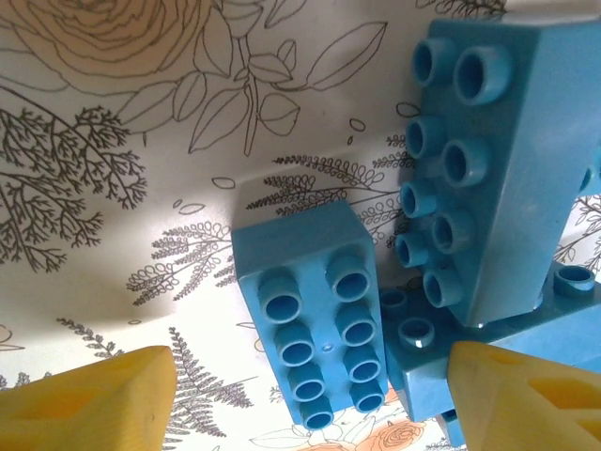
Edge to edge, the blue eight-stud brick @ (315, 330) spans 3 centimetres.
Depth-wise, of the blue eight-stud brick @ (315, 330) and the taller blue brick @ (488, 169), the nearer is the taller blue brick.
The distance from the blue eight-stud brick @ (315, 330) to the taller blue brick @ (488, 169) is 5 centimetres.
